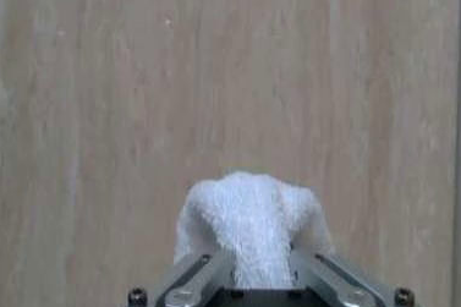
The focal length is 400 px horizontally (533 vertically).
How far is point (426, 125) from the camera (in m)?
0.385
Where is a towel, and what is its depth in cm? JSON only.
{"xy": [245, 224], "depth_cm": 17.8}
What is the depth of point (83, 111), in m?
0.341
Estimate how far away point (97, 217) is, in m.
0.338
